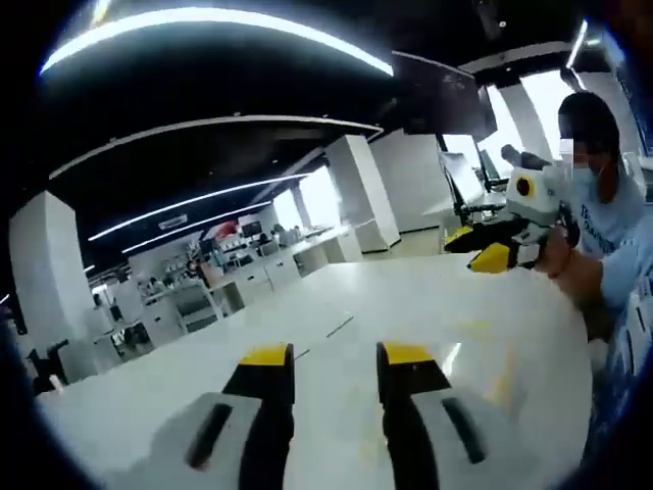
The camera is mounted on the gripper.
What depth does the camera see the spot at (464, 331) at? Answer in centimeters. 32.9
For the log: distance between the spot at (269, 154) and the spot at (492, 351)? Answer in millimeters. 4692
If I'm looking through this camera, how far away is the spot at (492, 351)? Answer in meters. 0.243
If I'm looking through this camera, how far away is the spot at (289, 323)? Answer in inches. 26.1
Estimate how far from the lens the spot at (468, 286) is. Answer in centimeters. 47.5
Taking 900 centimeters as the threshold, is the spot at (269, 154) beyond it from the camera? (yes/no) no
